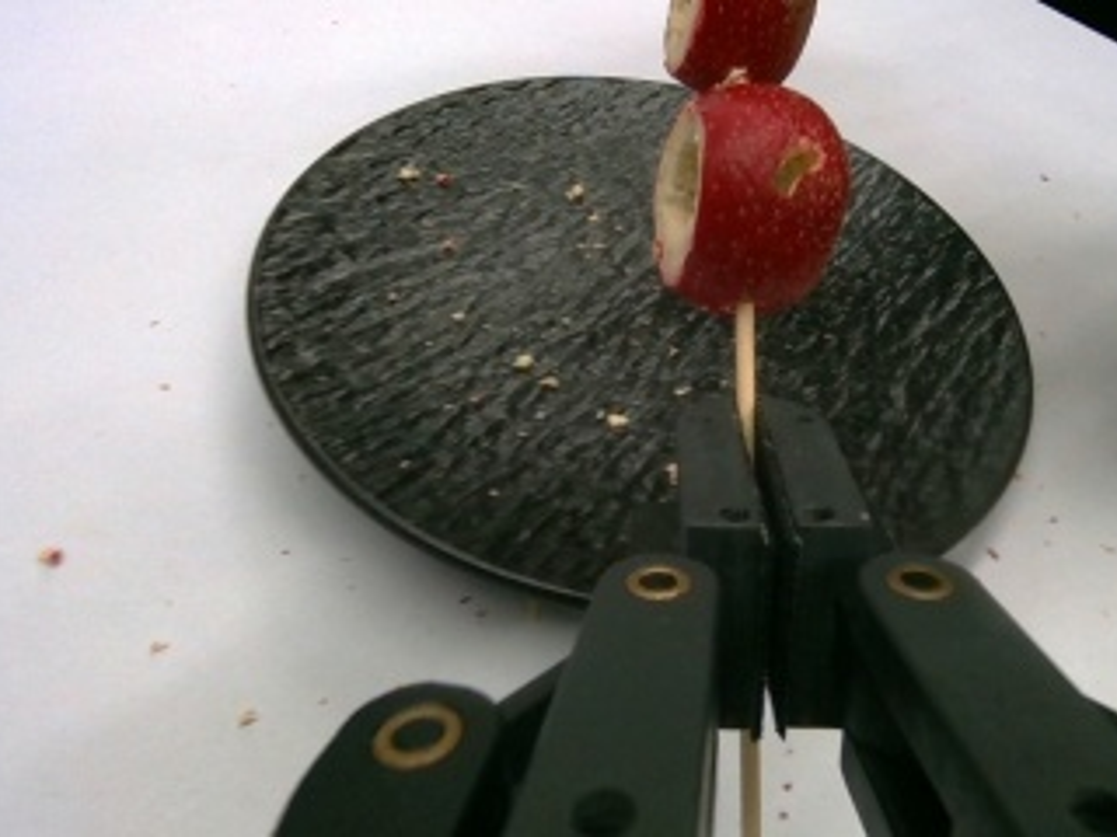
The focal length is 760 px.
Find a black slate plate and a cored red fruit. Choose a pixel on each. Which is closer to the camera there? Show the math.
Black slate plate: pixel (427, 277), depth ≈ 20.6 cm
Cored red fruit: pixel (755, 172), depth ≈ 9.1 cm
Depths: 9.1 < 20.6
Closer: cored red fruit
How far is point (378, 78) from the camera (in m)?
0.290
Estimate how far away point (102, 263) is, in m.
0.208
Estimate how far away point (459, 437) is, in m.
0.171
